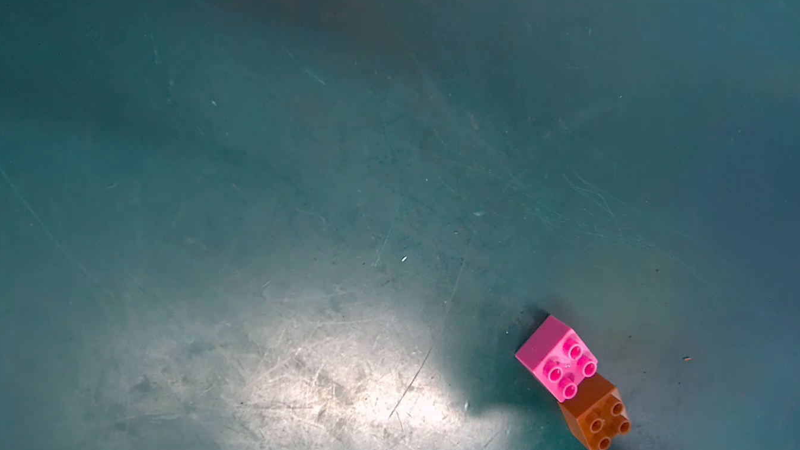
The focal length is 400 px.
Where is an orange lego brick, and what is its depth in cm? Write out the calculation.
Location: (593, 410)
Opposite edges: (571, 432), (619, 395)
Size in the image = √((619 − 571)² + (432 − 395)²) = 61 px
Physical size ≈ 3.5 cm
Distance from the camera = focal length × physical size / size in the image = 400 × 3.5 / 61 = 23.0 cm
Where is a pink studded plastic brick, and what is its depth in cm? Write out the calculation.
Location: (553, 353)
Opposite edges: (533, 333), (581, 381)
Size in the image = √((581 − 533)² + (381 − 333)²) = 68 px
Physical size ≈ 3.7 cm
Distance from the camera = focal length × physical size / size in the image = 400 × 3.7 / 68 = 21.8 cm
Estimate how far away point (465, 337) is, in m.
0.22
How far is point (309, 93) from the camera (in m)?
0.17
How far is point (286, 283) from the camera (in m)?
0.19
